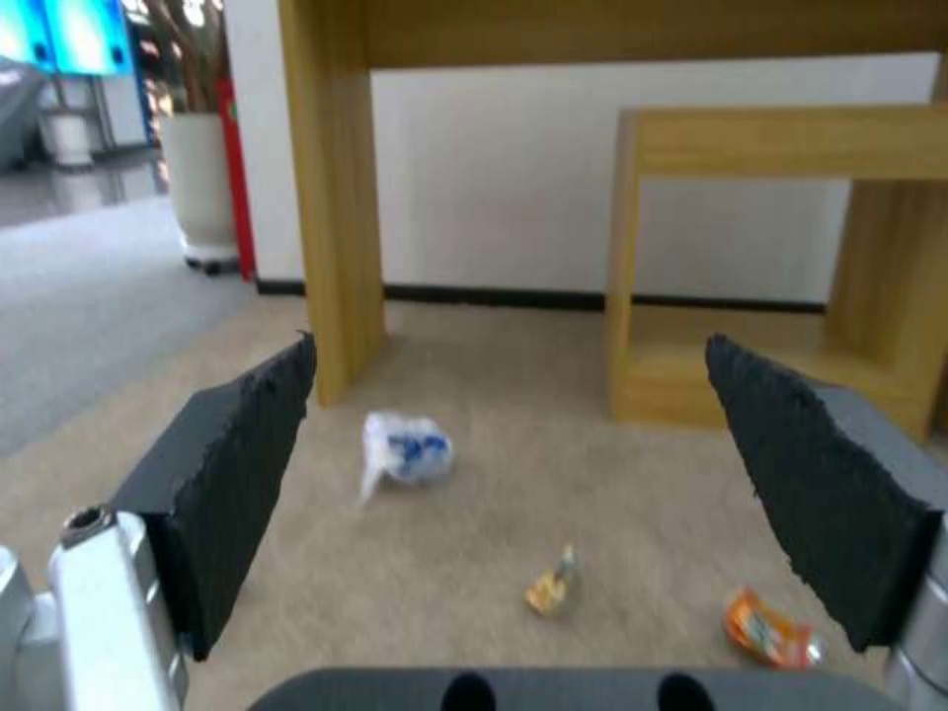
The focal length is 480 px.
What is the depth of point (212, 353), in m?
1.339
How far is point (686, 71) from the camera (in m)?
1.357
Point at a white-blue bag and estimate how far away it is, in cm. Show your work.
Pixel: (406, 450)
Endpoints: (362, 456), (452, 456)
Size in the image = 452 − 362 = 90 px
Real size ≈ 15.9 cm
Depth = focal length × real size ÷ size in the image = 480 × 15.9 ÷ 90 = 84.8 cm
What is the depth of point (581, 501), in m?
0.820
